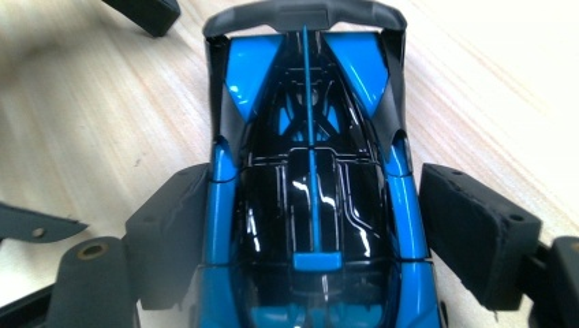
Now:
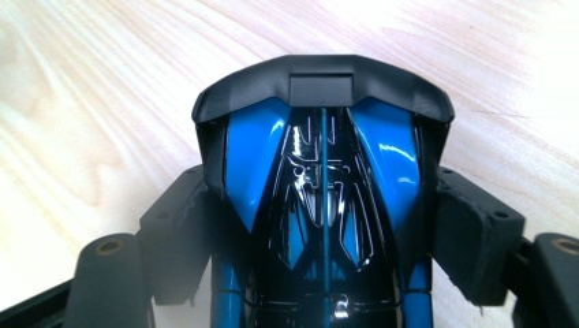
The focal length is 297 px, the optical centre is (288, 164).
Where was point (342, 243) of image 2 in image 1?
moved
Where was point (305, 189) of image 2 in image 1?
moved
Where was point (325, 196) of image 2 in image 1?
moved
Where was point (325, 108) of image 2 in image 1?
moved
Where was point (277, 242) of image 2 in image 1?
moved
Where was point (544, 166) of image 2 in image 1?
out of view
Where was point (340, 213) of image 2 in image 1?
moved
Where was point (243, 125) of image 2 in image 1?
moved
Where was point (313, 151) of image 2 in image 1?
moved
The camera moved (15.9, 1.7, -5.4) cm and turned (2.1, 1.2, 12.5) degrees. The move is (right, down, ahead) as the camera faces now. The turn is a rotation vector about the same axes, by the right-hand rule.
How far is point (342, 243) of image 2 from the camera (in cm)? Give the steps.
Match in image 1: it moved, so can't triangulate
Depth ≈ 7.6 cm
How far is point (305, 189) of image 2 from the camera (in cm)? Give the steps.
Match in image 1: it moved, so can't triangulate
Depth ≈ 7.8 cm
